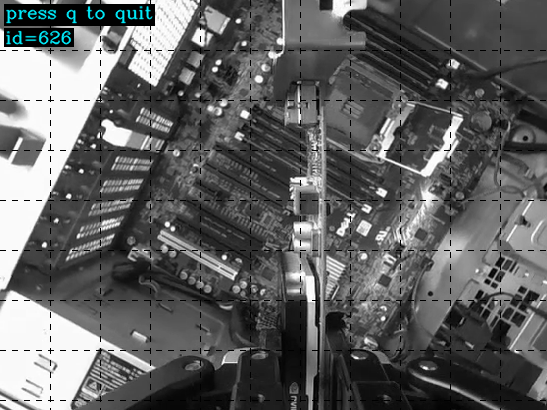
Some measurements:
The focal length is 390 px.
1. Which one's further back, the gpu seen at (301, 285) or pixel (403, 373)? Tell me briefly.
Looks like the gpu seen at (301, 285).
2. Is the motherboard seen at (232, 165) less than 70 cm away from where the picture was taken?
yes
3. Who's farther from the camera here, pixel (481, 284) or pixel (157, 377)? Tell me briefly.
My answer is pixel (481, 284).
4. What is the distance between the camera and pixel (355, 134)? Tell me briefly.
The depth is 38.0 cm.
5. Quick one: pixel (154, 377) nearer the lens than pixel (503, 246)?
yes
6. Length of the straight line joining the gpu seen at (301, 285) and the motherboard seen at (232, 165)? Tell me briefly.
About 26.3 cm, straight-line.
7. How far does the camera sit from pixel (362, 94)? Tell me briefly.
About 37.7 cm from the camera.
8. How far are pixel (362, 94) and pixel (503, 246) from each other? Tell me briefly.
Roughly 18.6 cm in a straight line.
